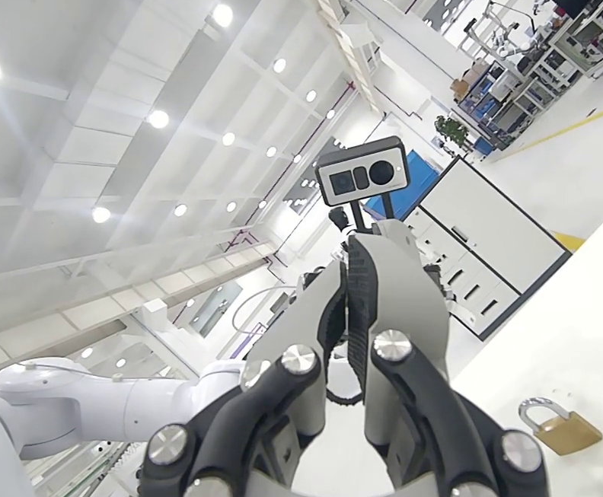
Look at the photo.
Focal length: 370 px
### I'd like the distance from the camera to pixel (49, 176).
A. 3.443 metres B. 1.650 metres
A

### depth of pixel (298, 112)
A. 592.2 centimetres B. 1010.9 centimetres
A

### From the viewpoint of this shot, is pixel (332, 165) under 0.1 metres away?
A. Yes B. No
B

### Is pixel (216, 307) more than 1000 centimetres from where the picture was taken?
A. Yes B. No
B

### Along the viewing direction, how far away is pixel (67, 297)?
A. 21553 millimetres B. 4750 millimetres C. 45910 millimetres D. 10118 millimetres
B

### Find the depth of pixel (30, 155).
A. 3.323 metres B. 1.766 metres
A

